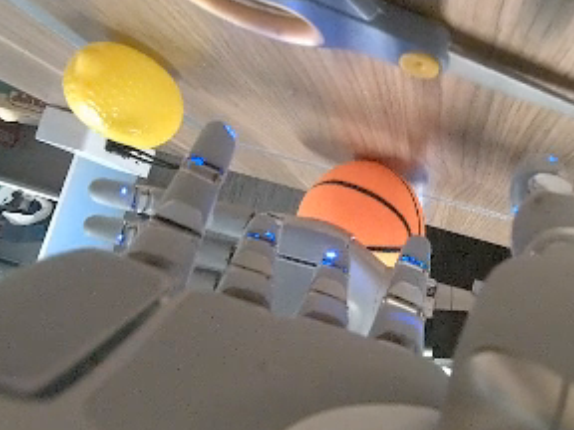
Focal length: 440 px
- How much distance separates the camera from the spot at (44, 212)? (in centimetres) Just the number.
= 177.6
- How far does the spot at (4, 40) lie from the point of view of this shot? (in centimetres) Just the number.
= 43.3
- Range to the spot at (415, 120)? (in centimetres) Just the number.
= 25.1
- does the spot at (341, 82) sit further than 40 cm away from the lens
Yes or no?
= No
